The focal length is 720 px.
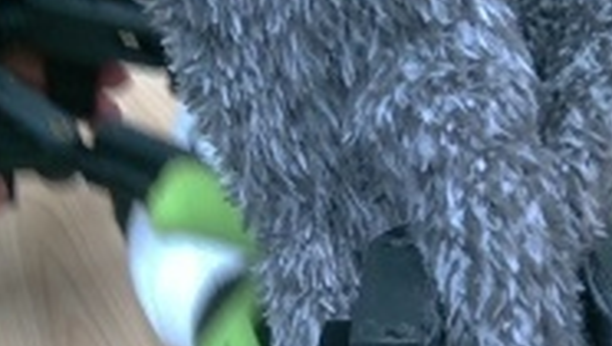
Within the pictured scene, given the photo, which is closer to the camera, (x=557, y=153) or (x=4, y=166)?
(x=557, y=153)

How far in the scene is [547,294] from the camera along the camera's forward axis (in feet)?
0.261

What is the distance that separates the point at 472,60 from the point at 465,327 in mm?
39

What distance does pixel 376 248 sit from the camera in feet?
0.312

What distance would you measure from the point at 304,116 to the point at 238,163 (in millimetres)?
15

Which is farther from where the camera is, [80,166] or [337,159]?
[80,166]

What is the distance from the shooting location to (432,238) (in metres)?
0.088

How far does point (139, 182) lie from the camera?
0.723ft

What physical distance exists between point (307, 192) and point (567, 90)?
0.145 feet

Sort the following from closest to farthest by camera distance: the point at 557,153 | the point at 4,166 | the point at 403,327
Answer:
the point at 403,327, the point at 557,153, the point at 4,166

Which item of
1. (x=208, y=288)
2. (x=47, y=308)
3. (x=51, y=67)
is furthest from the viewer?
(x=47, y=308)

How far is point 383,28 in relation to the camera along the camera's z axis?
0.108 metres

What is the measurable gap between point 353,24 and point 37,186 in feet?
1.038

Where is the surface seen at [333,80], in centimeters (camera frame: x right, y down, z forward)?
(0.5, -1.4, 11.4)

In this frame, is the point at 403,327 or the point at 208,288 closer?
the point at 403,327

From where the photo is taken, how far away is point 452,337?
80mm

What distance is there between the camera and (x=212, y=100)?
12.8cm

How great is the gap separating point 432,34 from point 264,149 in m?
0.034

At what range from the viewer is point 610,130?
10.3 cm

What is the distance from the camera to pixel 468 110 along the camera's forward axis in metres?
0.094

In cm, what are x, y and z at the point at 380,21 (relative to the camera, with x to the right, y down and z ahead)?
(1.1, -2.2, 10.9)

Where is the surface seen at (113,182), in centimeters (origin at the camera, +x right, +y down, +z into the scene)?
(-5.5, 0.4, 22.3)
